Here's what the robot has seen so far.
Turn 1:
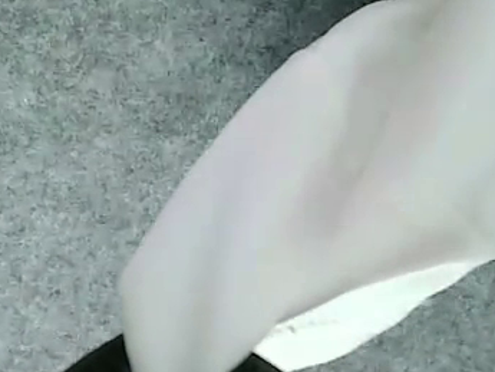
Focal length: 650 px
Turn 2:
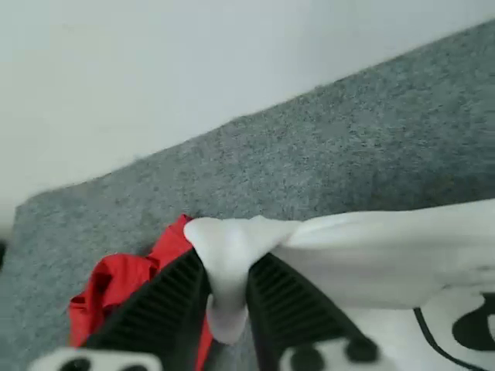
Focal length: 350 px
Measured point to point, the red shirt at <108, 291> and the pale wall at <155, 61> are 24.3 cm apart.
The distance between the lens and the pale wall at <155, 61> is 37.9 cm.
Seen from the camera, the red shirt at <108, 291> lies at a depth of 34.4 cm.
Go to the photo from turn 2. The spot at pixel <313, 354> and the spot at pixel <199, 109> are 39.5 cm apart.
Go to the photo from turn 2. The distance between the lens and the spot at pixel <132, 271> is 34.7 cm.
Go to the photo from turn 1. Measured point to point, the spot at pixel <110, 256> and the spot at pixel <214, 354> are 10.2 cm apart.
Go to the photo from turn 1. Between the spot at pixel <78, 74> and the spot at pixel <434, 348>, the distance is 15.1 cm.
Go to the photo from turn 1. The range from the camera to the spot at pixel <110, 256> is 21.8 cm.
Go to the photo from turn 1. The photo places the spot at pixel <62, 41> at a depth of 19.9 cm.
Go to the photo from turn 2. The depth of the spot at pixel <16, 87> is 37.1 cm.
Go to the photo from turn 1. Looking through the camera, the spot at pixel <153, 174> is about 21.0 cm away.
